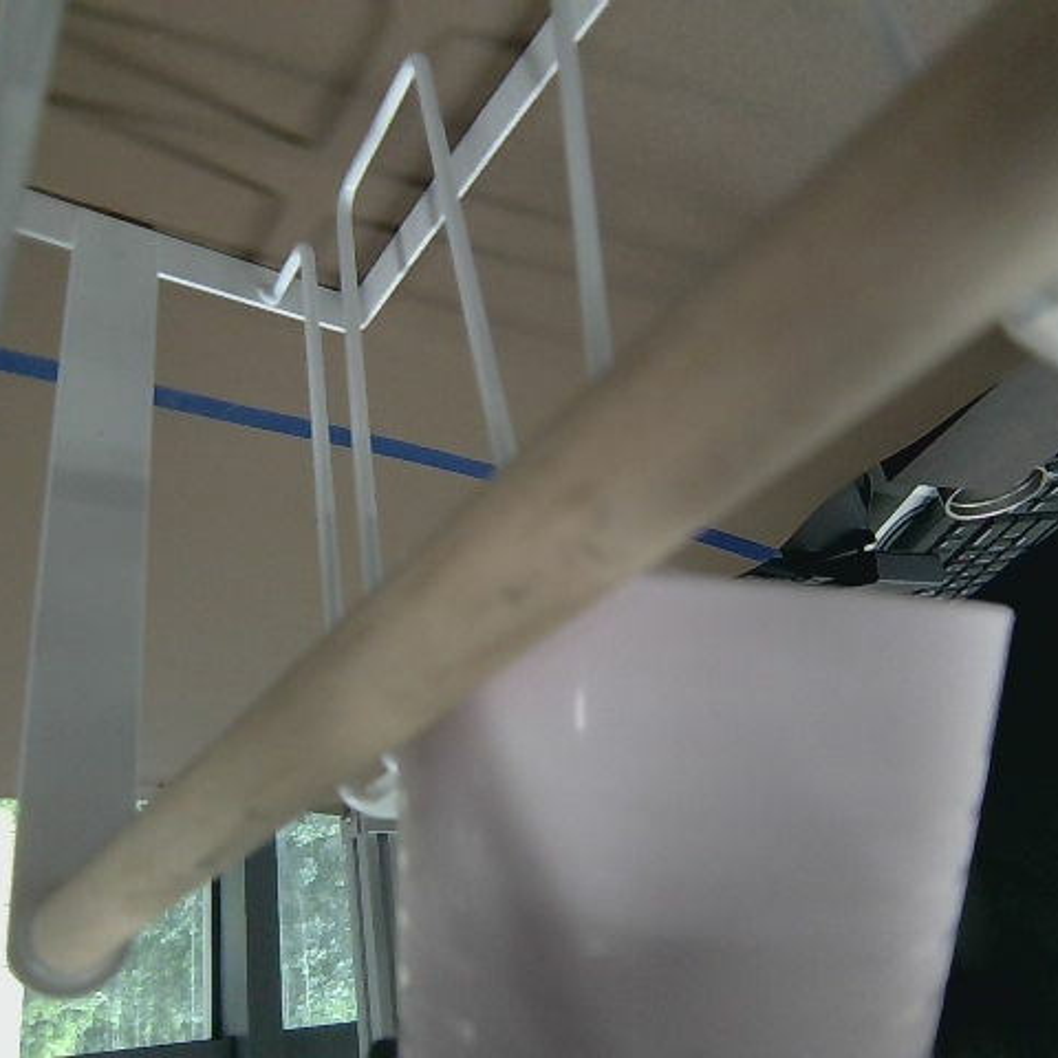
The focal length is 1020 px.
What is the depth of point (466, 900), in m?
0.107
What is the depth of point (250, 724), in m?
0.107
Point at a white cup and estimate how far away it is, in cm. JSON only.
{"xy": [688, 832], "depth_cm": 9.8}
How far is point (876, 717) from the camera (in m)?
0.101
